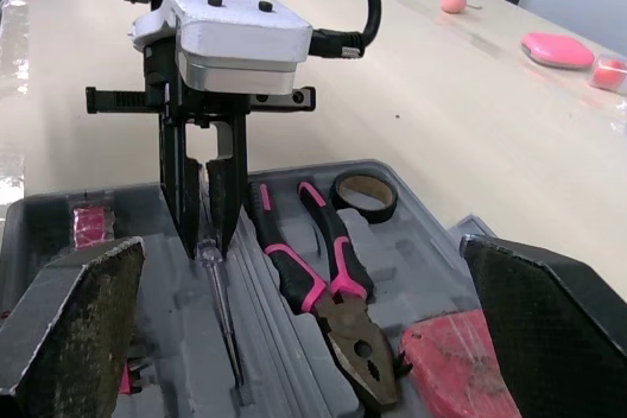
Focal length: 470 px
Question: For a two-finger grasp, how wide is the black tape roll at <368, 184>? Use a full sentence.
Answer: The estimated width of the black tape roll at <368, 184> is 0.044 m.

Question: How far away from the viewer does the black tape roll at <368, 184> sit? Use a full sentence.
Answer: The black tape roll at <368, 184> sits 0.318 m from the camera.

